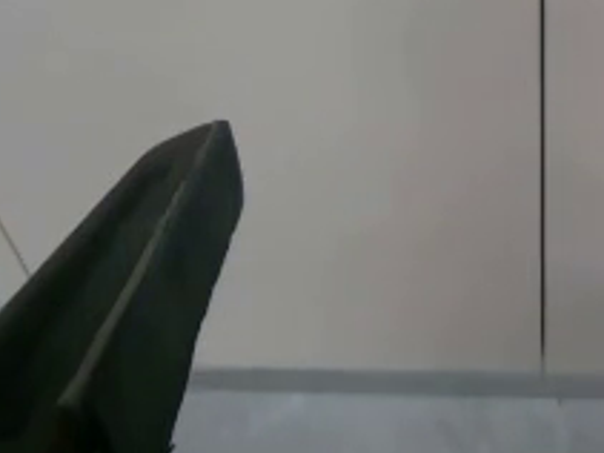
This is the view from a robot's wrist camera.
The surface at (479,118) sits 60.1 cm from the camera.
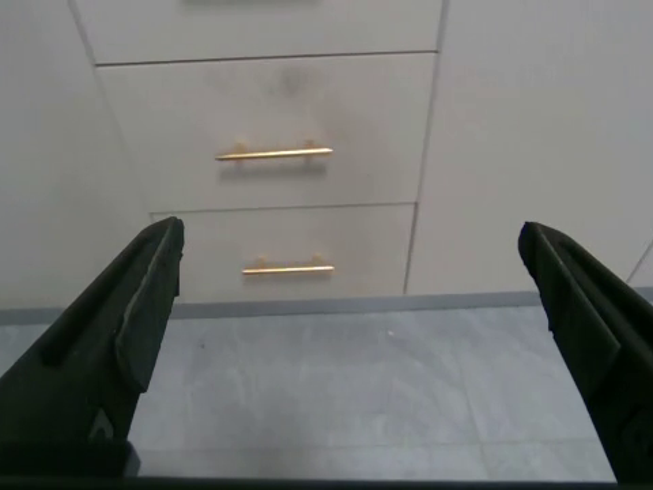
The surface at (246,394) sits 79.1 cm from the camera.
